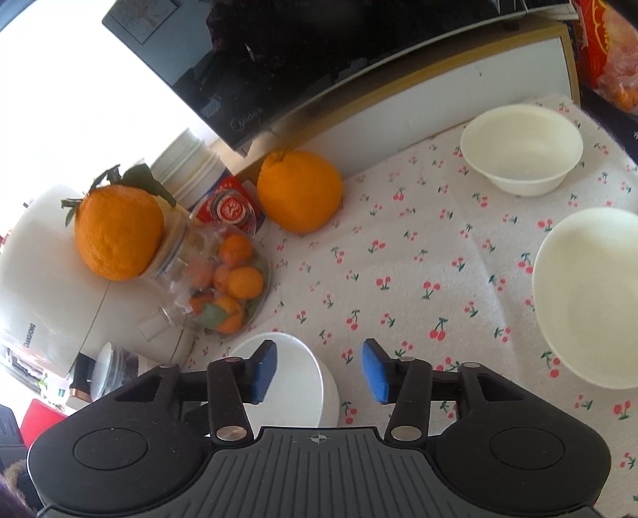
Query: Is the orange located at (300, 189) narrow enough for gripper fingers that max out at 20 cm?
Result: yes
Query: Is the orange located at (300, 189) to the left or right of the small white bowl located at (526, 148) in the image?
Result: left
